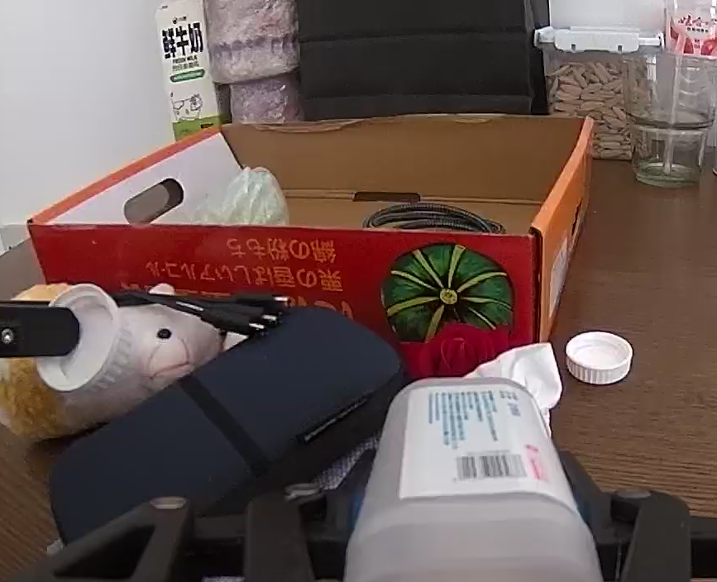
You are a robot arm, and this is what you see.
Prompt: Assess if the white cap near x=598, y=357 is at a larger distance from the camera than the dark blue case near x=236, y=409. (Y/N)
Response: Y

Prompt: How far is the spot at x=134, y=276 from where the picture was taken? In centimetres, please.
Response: Looks like 34 centimetres.

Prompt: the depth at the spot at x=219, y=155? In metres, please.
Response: Somewhere near 0.54 metres.

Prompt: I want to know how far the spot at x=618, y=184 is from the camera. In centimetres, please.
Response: Roughly 49 centimetres from the viewpoint.

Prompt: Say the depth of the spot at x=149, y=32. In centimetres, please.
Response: Maybe 87 centimetres.

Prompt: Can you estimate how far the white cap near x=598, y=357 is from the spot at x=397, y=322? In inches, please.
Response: ~4 inches

